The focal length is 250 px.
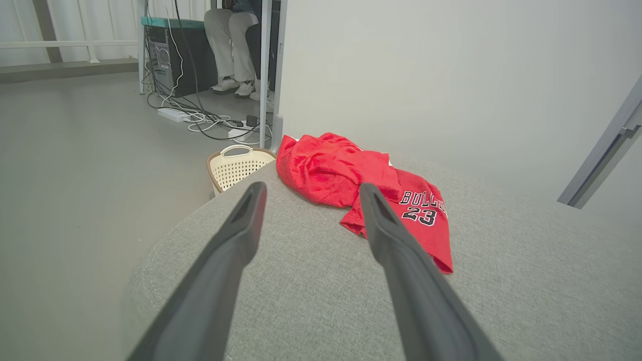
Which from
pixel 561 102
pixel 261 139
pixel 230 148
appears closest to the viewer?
pixel 561 102

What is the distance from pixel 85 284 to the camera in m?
0.591

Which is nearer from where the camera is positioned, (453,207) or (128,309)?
(128,309)

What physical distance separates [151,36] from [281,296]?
196.1cm

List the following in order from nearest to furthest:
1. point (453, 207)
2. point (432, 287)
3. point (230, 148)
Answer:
1. point (432, 287)
2. point (453, 207)
3. point (230, 148)

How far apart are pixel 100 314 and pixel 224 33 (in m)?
1.947

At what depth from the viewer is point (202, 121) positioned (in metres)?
1.488

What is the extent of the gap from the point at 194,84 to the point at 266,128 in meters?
1.000

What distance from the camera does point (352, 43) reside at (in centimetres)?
77.5

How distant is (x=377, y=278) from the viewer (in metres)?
0.242

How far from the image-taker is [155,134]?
4.240ft

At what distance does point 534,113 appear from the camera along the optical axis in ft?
2.043

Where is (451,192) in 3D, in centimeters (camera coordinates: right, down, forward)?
(21.0, 2.8, 39.0)

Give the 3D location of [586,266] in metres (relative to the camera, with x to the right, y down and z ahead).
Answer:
(0.313, 0.108, 0.272)

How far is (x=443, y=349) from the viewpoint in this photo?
4.9 cm

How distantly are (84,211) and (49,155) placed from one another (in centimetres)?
53.1

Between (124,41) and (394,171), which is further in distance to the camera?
(124,41)

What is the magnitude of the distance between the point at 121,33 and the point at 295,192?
2641 mm

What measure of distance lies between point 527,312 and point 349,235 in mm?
183

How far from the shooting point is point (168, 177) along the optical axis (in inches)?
39.37

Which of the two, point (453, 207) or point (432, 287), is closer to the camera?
point (432, 287)

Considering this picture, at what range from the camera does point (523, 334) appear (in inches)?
8.11

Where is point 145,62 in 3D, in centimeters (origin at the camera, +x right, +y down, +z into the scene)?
(-121.7, -78.4, 167.6)
